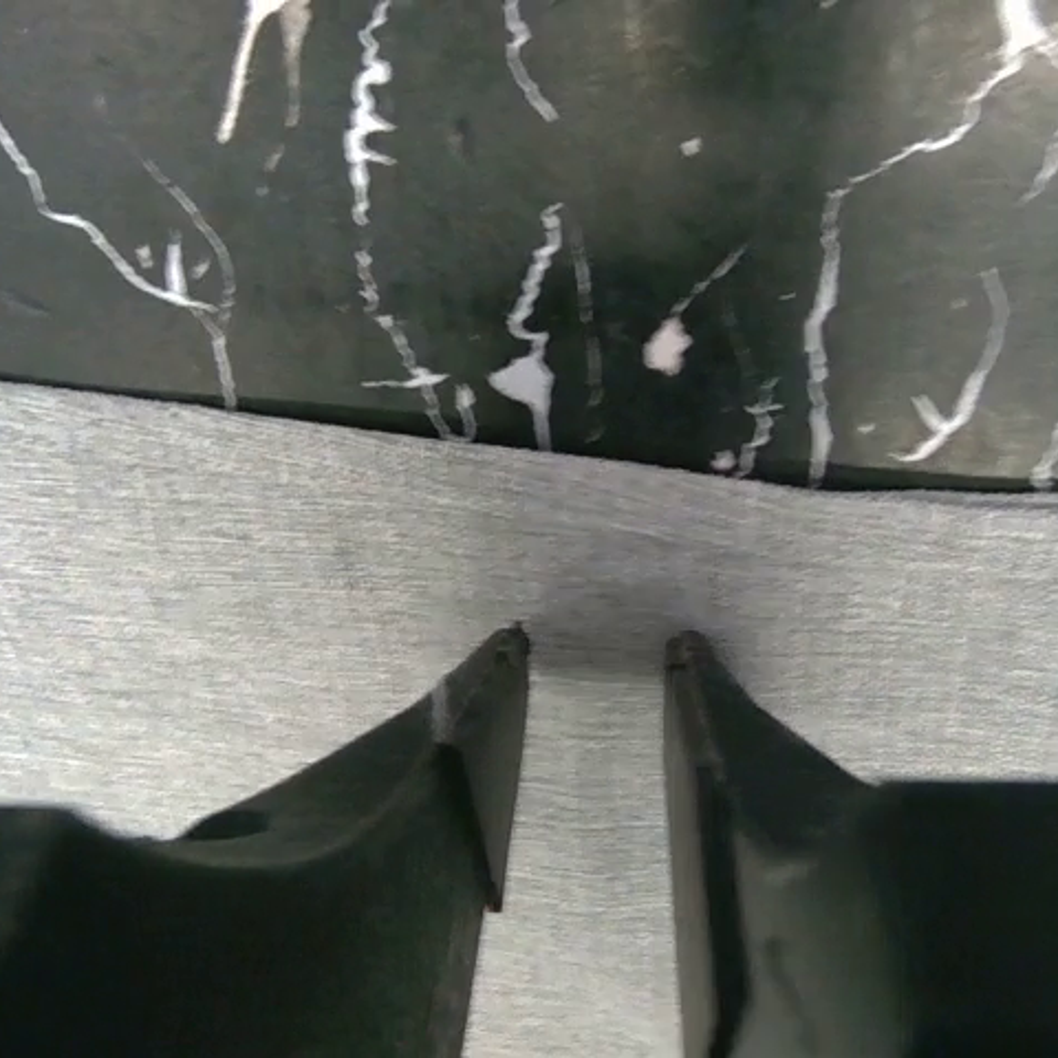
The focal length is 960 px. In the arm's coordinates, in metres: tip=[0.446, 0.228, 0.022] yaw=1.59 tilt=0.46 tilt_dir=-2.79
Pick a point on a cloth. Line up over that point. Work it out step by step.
Cloth: at (89, 600)
Where the gripper would land: (593, 636)
Gap right in the image ≈ -0.087 m
Gap up in the image ≈ 0.001 m
Image right, in the arm's axes = (cos(yaw), sin(yaw)) = (cos(1.59), sin(1.59)) = (-0.019, 1.000)
Image up, in the arm's axes = (-sin(yaw), cos(yaw)) = (-1.000, -0.019)
Move = gap right × image right + gap up × image up = -0.087 × (-0.019, 1.000) + 0.001 × (-1.000, -0.019) = (0.001, -0.087) m
Target = tip + move = (0.446, 0.228) + (0.001, -0.087) = (0.447, 0.141) m
Length of the move = √(0.001² + (-0.087)²) = 0.087 m
Lined up to begin with (within 0.02 m)? 0.087 ≥ 0.02, so no
